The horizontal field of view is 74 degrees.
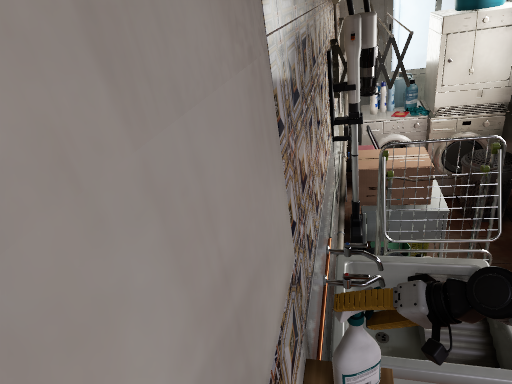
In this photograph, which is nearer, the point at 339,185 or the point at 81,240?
the point at 81,240

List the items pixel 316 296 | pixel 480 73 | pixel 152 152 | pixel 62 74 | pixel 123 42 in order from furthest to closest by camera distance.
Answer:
1. pixel 480 73
2. pixel 316 296
3. pixel 152 152
4. pixel 123 42
5. pixel 62 74

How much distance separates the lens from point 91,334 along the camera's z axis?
17.5cm

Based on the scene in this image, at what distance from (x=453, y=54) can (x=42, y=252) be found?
346.5 cm

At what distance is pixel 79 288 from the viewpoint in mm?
168

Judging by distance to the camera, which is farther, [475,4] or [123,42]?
[475,4]

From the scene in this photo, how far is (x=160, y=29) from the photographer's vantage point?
0.242 m

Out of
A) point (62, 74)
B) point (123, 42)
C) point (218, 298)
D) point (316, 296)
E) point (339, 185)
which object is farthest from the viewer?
point (339, 185)

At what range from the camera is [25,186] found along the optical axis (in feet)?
0.463

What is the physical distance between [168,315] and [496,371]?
51.92 inches

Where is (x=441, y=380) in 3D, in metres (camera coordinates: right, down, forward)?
(0.628, 0.638, 1.157)

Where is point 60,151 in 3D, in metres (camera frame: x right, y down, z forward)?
(-0.091, -0.019, 0.158)

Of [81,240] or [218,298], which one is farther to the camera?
[218,298]

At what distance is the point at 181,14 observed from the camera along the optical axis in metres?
0.272

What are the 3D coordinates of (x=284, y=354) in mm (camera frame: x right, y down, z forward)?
(51, 292, 615)

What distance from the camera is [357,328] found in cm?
66.6

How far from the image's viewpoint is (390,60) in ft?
12.357

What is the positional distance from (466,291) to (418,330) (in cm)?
125.0

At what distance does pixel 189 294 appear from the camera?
0.907 feet

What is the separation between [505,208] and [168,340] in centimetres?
359.7

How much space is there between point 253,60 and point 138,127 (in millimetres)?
293

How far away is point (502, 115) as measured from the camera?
2999 mm

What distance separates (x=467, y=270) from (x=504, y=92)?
2.203 meters
